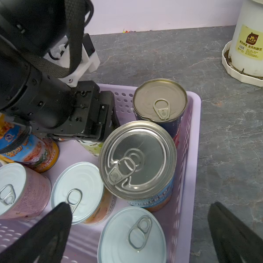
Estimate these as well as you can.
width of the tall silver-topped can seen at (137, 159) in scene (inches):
3.3
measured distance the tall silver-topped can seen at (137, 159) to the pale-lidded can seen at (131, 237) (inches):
3.3
